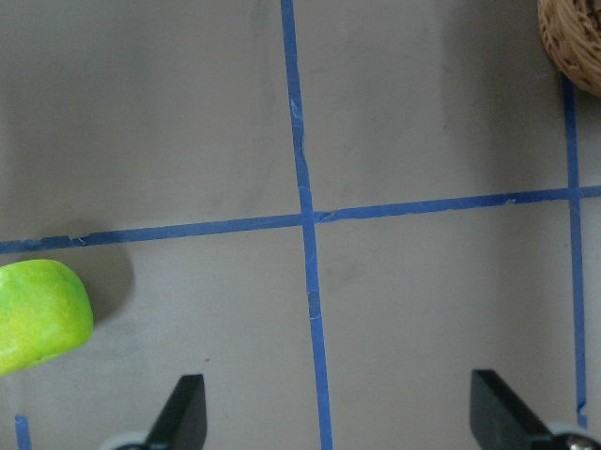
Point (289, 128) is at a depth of 35.6 centimeters.
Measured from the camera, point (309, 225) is 36.3 centimeters away.
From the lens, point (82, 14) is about 33.6 centimeters away.
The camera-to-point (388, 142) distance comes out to 36.5 centimeters.
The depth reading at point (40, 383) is 35.1 centimeters.
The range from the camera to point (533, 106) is 37.4 centimeters.
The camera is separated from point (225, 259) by 35.8 centimeters.
